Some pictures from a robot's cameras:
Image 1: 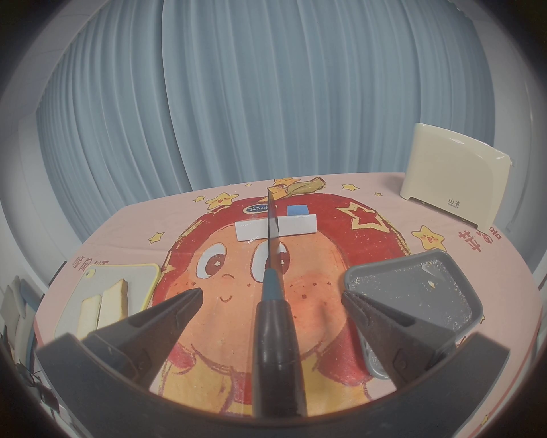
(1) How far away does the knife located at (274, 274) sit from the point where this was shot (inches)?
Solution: 3.6 in.
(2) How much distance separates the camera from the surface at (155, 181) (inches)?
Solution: 35.4 in.
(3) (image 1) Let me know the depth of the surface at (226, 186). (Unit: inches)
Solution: 16.2 in.
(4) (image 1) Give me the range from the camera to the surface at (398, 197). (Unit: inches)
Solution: 10.2 in.
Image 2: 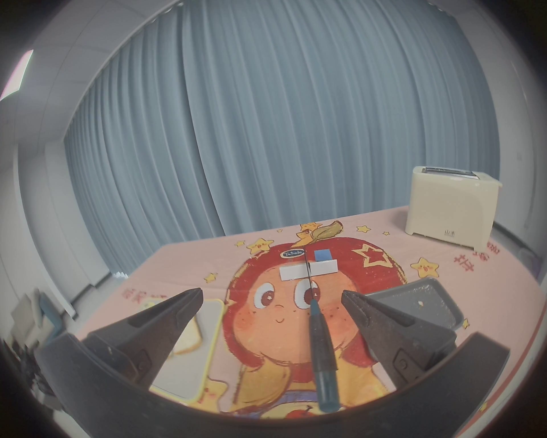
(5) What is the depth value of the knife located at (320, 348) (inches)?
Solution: 4.4 in.
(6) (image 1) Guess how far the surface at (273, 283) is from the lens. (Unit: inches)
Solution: 3.4 in.
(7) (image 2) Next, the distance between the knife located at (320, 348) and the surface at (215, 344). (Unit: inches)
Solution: 6.7 in.
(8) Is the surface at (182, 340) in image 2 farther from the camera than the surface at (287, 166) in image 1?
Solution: No.
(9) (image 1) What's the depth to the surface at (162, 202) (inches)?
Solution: 15.7 in.
